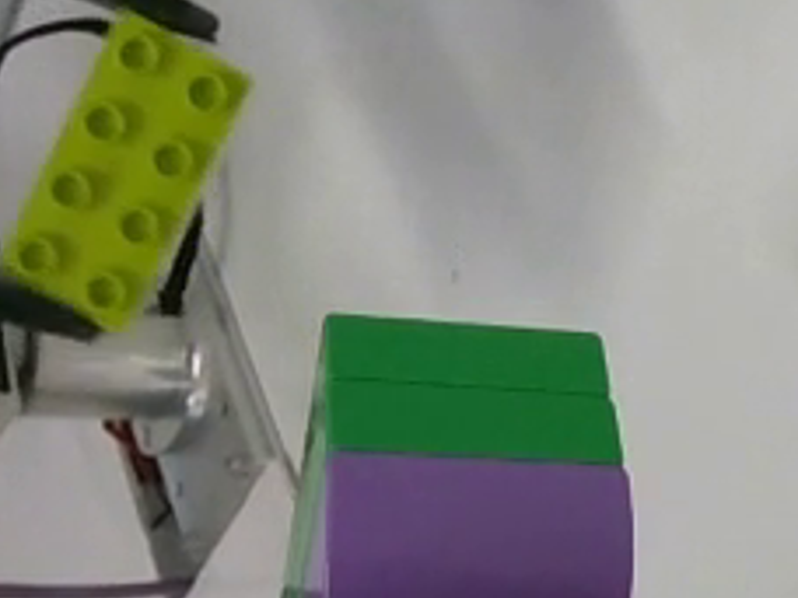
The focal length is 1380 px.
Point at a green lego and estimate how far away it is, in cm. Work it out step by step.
Pixel: (159, 110)
Opposite edges: (63, 299), (192, 42)
Span in the image = √((192 - 63)² + (299 - 42)²) = 288 px
Real span ≈ 6.1 cm
Depth = focal length · real span / span in the image = 1380 · 6.1 / 288 = 29.2 cm
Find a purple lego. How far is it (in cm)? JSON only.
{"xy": [470, 582], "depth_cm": 13.8}
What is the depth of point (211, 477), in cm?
62.1
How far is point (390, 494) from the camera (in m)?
0.138
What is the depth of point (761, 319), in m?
0.373
